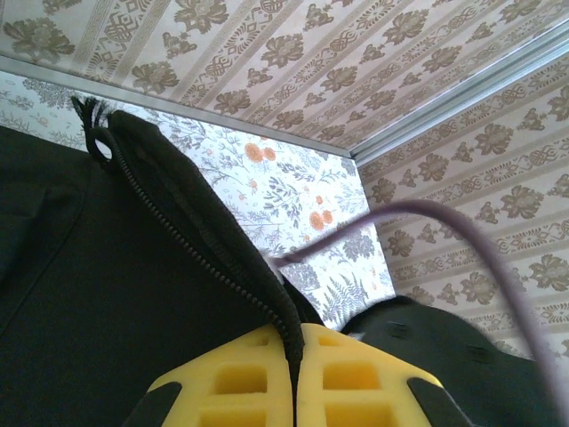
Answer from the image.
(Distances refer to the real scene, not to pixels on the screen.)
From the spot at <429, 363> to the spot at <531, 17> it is 0.703 meters.
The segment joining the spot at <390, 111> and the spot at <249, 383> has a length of 0.792 meters.
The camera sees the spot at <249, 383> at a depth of 0.073 meters.
